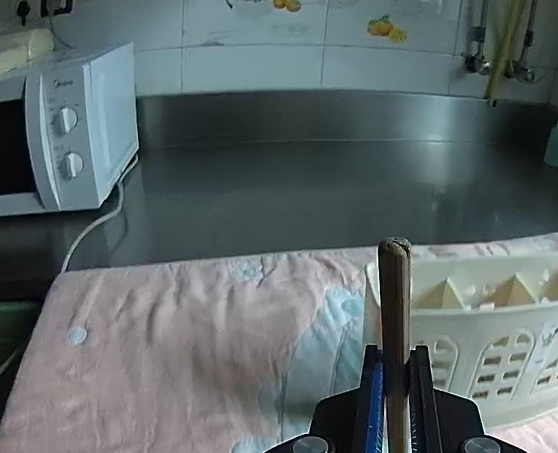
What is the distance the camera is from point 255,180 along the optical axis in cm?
84.6

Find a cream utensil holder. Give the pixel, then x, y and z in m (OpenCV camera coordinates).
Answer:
(498, 336), at (0.146, 0.076, 0.273)

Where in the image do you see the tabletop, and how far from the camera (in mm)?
(323, 183), 836 mm

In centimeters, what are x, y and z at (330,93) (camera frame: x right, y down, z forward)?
(11.1, -31.0, 102.4)

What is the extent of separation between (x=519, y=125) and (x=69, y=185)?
43.21 inches

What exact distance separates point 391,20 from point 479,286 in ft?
2.753

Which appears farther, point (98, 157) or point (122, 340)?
point (98, 157)

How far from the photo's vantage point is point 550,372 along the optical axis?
1.001 ft

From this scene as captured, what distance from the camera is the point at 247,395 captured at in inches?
15.30

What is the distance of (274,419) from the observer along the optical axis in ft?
1.192

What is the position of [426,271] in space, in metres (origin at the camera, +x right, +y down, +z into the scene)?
(0.109, 0.033, 0.321)

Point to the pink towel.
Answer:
(162, 394)

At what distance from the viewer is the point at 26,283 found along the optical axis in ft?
1.933

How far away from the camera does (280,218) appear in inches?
27.82

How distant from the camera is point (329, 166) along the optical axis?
916 mm

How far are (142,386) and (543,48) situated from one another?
1183 mm

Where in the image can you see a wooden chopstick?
[396, 299]

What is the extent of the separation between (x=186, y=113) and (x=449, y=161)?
24.20 inches

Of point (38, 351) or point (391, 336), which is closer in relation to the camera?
point (391, 336)

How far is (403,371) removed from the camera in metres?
0.110

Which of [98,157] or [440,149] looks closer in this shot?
[98,157]
